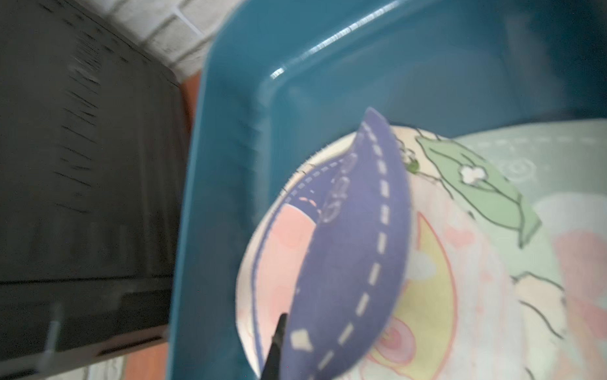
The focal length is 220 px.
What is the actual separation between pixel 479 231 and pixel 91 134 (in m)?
0.288

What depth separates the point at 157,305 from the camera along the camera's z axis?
0.505 ft

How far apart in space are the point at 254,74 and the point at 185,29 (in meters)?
0.178

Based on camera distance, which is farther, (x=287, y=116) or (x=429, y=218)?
(x=287, y=116)

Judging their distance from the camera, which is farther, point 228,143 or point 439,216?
point 228,143

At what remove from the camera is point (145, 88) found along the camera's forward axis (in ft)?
0.895

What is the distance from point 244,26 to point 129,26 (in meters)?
0.238

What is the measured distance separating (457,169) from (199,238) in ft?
0.580

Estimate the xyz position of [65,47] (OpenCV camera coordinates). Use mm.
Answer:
(-234, -131, 209)

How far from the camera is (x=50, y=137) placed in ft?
0.509

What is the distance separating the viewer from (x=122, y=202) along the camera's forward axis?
0.568ft

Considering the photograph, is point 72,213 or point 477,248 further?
point 72,213

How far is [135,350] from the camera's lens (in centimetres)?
15.8

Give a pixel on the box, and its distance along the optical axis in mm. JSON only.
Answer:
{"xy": [224, 145], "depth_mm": 197}

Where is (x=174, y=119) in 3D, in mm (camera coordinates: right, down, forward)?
(-173, -88, 288)

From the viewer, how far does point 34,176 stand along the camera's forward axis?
136mm

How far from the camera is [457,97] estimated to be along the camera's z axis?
6.12 inches

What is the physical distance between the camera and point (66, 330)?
113 mm

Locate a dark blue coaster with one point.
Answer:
(353, 246)
